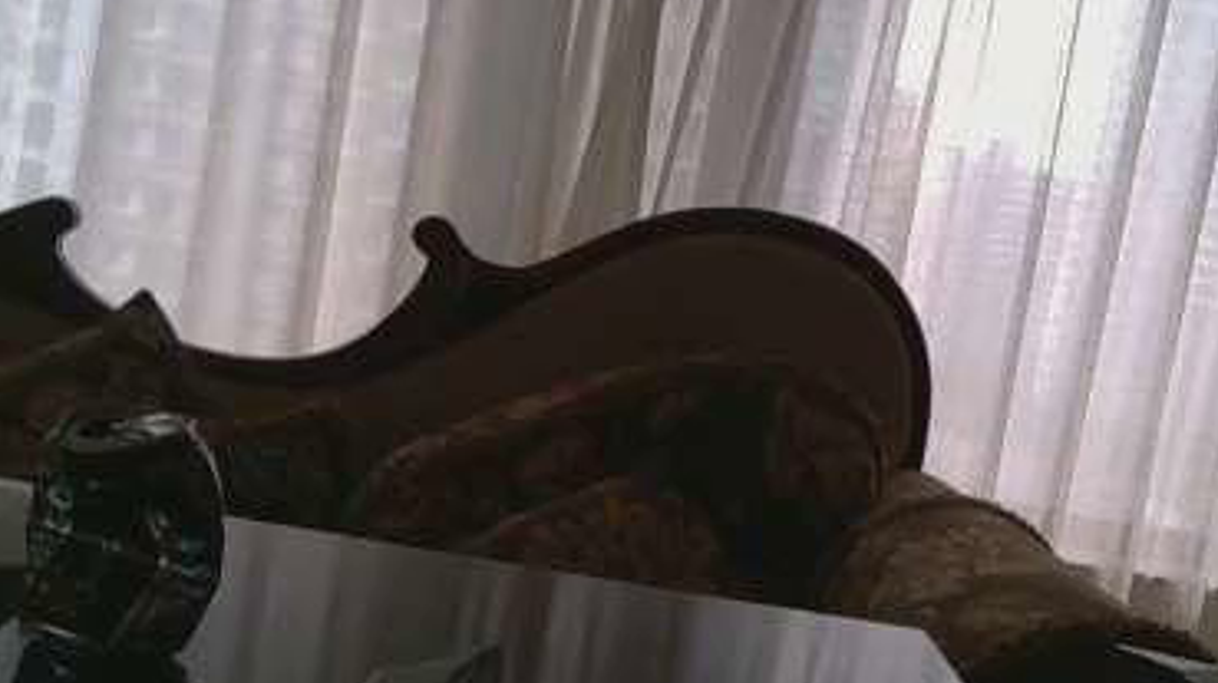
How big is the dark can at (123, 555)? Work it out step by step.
Physical span ≈ 9.4 cm
Edge pixels: (117, 650), (134, 417)
Span in pixels = sqrt((134 - 117)^2 + (650 - 417)^2) = 234 px
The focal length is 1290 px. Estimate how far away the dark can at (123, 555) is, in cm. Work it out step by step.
Depth = focal length * physical span / span in pixels = 1290 * 9.4 / 234 = 51.8 cm
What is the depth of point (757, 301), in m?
1.95
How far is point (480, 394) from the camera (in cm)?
190.9
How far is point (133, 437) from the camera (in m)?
0.51
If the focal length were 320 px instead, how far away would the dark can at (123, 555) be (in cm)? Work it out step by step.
Depth = focal length * physical span / span in pixels = 320 * 9.4 / 234 = 12.9 cm
